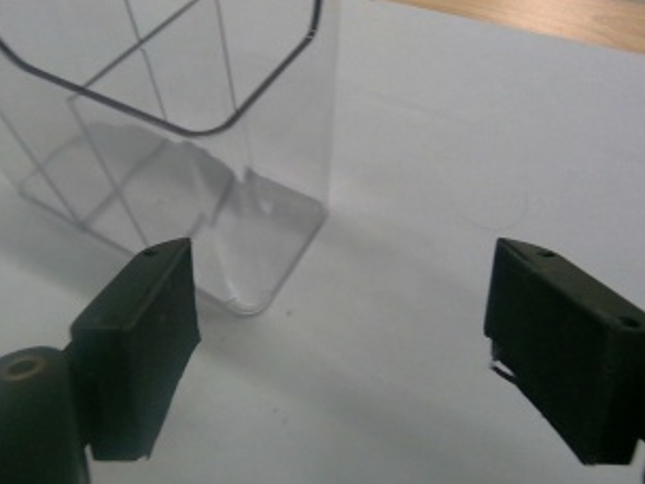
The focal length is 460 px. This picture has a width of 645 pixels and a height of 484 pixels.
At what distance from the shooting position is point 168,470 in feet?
0.450

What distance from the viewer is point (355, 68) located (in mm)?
245

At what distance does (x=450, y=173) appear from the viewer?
0.671 ft

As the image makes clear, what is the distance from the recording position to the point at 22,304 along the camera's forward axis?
16.6cm

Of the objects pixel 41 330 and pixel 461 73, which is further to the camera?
pixel 461 73

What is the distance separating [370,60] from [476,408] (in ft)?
0.596

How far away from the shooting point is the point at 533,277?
0.085 meters

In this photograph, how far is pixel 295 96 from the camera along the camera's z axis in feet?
0.399

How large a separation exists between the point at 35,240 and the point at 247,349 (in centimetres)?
10.1

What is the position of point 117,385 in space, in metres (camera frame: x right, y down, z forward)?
(-0.030, 0.021, 0.066)

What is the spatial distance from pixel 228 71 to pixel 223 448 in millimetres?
183

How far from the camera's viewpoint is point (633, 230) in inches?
7.43

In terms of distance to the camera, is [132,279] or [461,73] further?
[461,73]

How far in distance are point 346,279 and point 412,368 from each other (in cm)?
4.0

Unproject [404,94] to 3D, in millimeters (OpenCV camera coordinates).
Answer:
(41, -74, 233)

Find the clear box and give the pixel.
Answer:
(170, 126)

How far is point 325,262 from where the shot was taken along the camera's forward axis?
0.588 ft

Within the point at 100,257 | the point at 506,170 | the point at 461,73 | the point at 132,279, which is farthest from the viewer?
the point at 461,73
